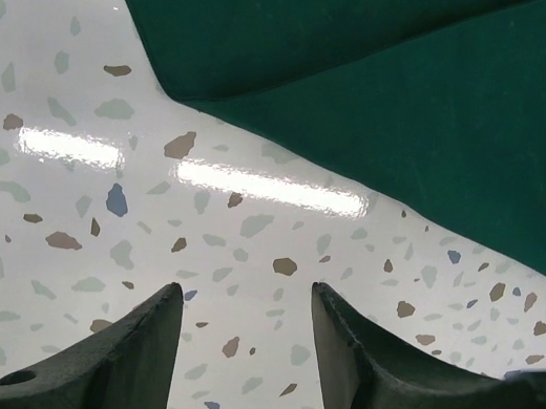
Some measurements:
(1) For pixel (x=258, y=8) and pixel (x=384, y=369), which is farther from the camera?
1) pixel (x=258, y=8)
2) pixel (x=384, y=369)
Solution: 1)
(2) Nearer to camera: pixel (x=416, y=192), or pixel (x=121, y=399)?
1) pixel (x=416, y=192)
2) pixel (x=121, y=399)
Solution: 2)
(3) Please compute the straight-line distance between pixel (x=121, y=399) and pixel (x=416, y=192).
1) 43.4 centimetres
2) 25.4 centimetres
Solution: 2)
